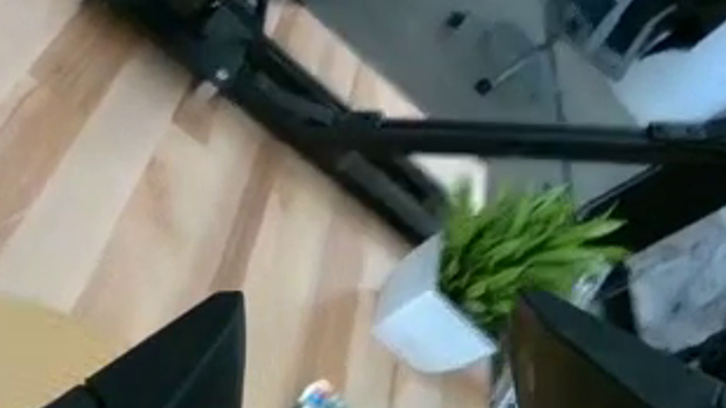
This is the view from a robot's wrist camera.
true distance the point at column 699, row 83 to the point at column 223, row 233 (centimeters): 361
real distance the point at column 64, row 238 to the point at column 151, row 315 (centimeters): 6
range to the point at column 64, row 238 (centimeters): 39
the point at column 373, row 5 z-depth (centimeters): 278
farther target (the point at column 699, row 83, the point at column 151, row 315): point at column 699, row 83
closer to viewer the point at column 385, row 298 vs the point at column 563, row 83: point at column 385, row 298
